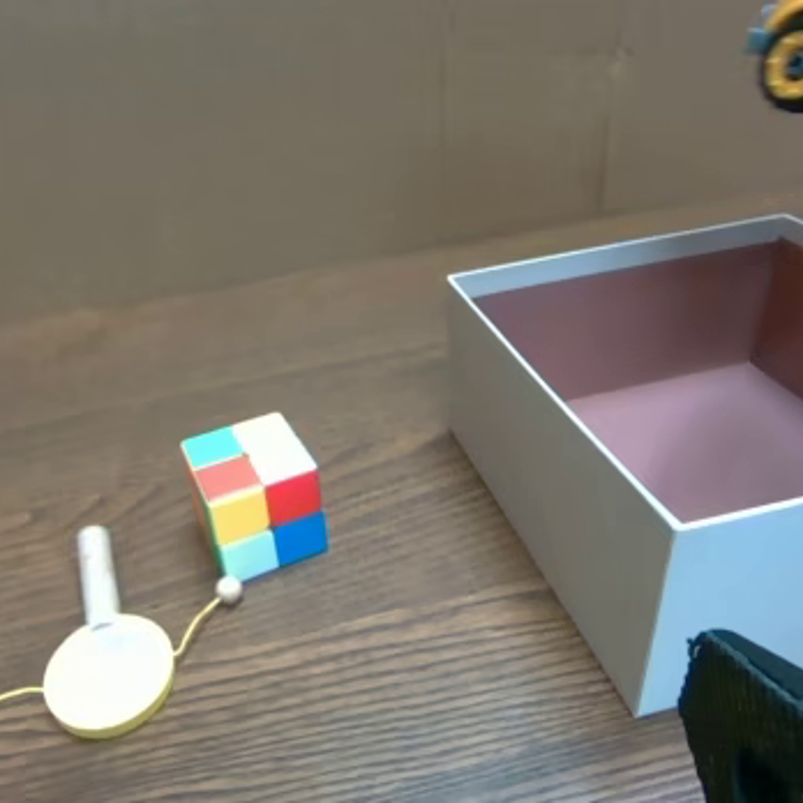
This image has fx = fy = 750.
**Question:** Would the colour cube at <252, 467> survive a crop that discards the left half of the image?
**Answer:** no

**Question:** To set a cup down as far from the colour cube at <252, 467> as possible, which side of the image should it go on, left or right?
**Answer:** right

